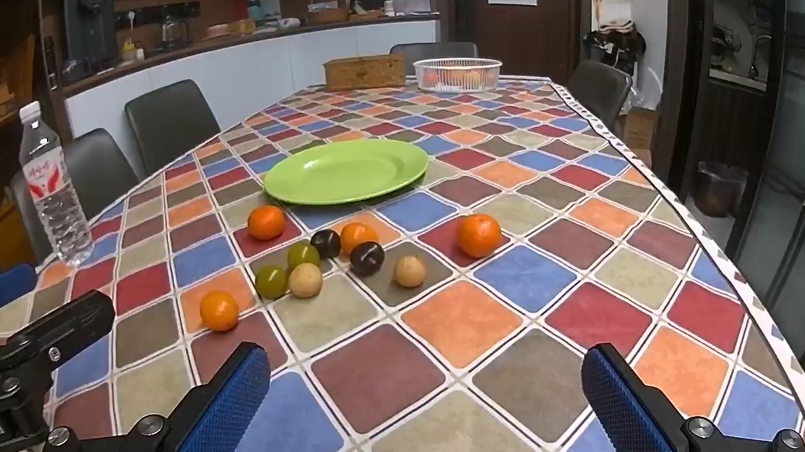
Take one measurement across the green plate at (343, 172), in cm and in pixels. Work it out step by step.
Real size ≈ 21.8 cm
Edges: (263, 183), (427, 160)
Size in the image = √((427 - 263)² + (183 - 160)²) = 166 px
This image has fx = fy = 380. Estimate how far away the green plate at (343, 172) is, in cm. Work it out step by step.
Depth = focal length · real size / size in the image = 380 · 21.8 / 166 = 49.9 cm
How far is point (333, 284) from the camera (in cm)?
31.5
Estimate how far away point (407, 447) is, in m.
0.187
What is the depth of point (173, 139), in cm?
108.0
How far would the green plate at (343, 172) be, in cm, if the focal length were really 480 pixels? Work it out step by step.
Depth = focal length · real size / size in the image = 480 · 21.8 / 166 = 63.0 cm
